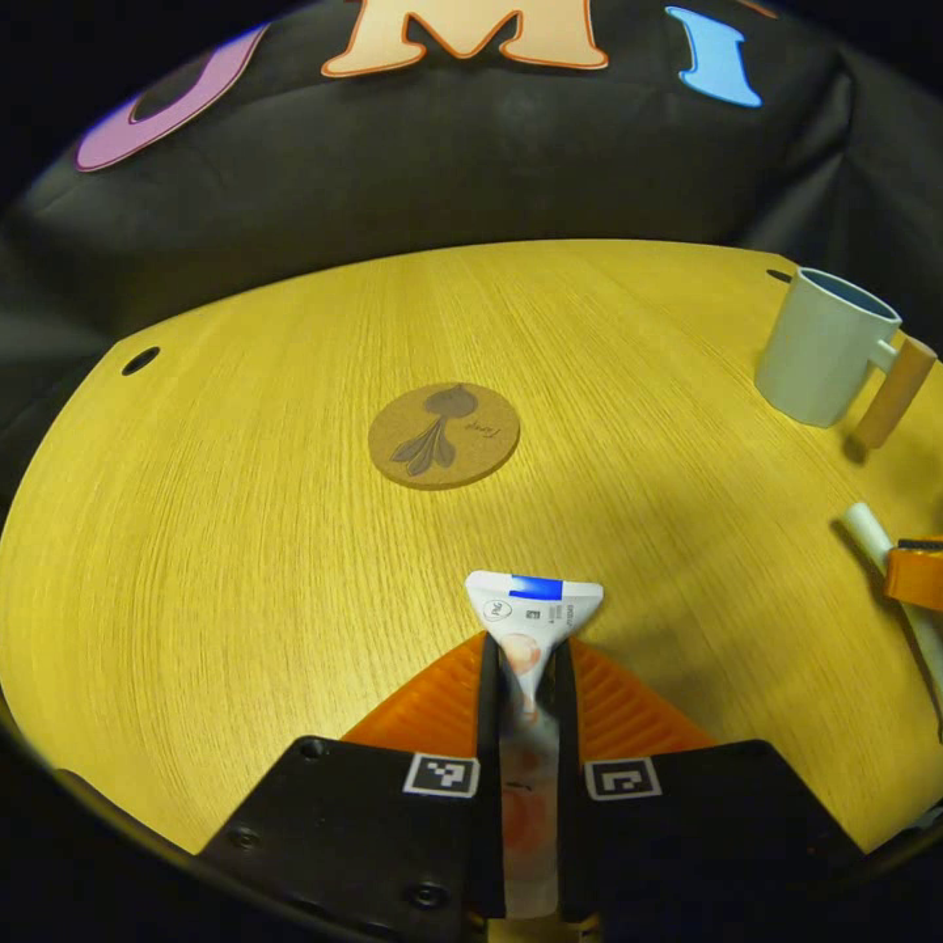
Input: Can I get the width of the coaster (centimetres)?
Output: 8.2 cm or so.
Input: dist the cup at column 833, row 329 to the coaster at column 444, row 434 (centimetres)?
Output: It comes to 23.0 cm.
